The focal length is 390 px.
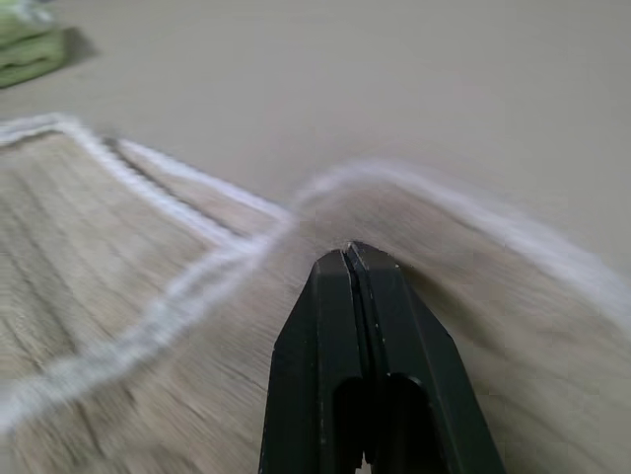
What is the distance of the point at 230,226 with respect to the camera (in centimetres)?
15.4

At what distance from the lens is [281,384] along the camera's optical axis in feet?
0.194

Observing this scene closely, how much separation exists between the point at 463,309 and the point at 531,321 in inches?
0.66

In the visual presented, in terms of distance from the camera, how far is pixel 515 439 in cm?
8.7

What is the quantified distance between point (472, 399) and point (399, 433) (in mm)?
12

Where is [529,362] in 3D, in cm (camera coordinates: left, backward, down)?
(-5.3, -9.5, 3.1)

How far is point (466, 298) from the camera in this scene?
10.4cm

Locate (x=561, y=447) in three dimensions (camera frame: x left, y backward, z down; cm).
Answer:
(-5.4, -8.4, 4.6)

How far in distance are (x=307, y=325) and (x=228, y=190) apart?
4.69 inches

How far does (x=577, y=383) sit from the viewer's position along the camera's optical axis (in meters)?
0.091

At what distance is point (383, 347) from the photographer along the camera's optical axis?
0.061 metres

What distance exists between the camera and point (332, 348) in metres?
0.061

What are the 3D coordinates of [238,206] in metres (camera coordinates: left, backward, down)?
(0.031, -0.163, -0.012)

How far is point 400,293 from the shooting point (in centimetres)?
7.1

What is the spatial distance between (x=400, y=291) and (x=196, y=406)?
0.066 metres

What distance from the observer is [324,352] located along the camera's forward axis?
0.061m
